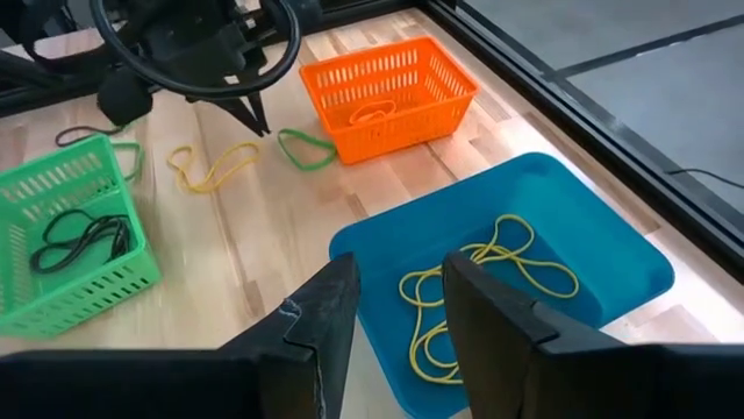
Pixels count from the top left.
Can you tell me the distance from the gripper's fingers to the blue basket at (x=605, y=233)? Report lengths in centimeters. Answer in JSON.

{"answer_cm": 21.3}

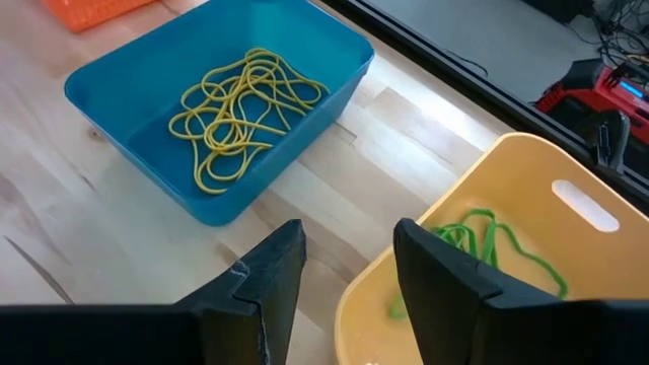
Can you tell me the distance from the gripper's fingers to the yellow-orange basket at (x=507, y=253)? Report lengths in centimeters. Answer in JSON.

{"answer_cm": 21.2}

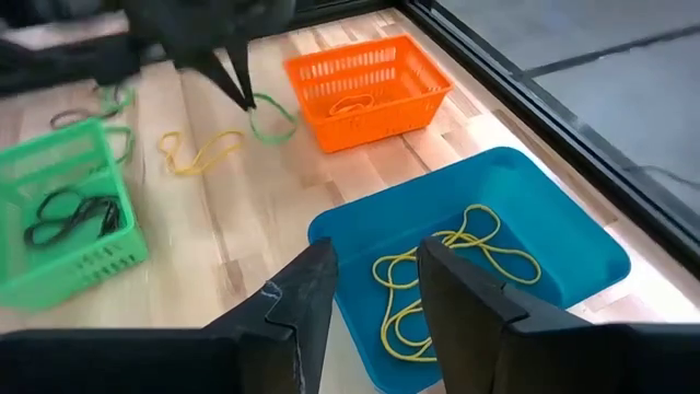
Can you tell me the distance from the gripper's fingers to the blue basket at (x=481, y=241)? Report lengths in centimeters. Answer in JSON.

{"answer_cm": 22.0}

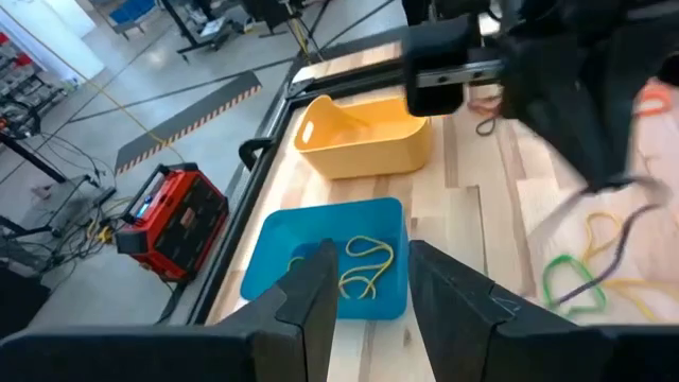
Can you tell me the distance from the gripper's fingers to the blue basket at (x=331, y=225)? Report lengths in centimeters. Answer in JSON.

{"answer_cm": 34.2}

